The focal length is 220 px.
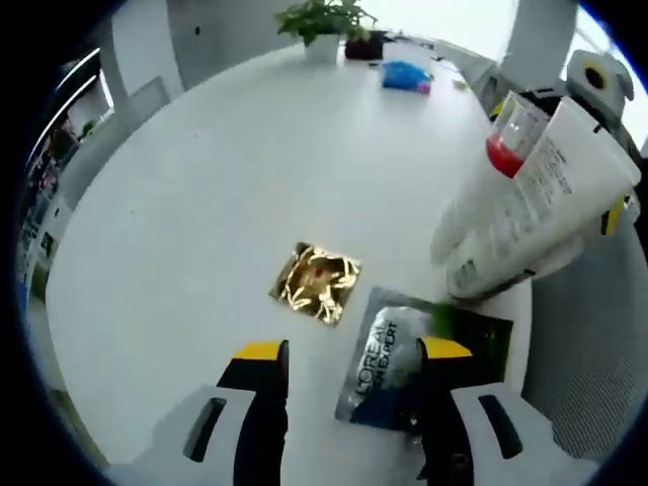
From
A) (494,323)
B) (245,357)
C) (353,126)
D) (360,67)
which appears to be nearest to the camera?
(245,357)

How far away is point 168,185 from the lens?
0.815 feet

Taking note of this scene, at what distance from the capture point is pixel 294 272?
192 mm

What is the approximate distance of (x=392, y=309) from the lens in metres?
0.178

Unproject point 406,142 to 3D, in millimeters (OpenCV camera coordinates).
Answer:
(97, -169, 299)

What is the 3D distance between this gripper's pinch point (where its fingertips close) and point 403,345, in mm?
70

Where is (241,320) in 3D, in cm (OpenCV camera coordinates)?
(-9.2, 6.3, 16.8)

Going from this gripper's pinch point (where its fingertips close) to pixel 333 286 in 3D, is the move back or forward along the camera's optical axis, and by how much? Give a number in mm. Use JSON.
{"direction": "forward", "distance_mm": 63}

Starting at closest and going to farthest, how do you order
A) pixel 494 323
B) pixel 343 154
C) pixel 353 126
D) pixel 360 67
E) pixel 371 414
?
pixel 371 414 < pixel 494 323 < pixel 343 154 < pixel 353 126 < pixel 360 67

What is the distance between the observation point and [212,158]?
0.902 ft

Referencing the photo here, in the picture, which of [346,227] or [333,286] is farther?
[346,227]

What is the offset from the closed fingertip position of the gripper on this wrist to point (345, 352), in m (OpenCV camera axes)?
(0.003, 0.033, 0.036)

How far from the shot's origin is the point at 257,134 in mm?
303

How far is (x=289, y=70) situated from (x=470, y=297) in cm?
80.8

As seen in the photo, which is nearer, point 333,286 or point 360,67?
point 333,286

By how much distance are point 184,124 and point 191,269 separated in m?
0.451

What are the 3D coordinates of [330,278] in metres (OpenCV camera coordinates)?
(-0.013, 0.026, 0.190)

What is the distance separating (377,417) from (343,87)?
0.605 meters

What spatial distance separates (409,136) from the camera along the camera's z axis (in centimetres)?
31.0

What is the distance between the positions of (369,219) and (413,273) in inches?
2.88

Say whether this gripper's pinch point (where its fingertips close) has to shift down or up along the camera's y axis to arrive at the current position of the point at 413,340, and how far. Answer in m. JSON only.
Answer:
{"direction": "down", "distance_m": 0.027}

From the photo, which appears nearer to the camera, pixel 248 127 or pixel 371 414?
pixel 371 414

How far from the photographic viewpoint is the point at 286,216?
0.222 meters

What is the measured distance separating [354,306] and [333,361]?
0.051 meters

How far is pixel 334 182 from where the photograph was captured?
0.811 feet

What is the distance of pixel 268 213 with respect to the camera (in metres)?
0.223

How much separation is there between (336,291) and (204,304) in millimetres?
132
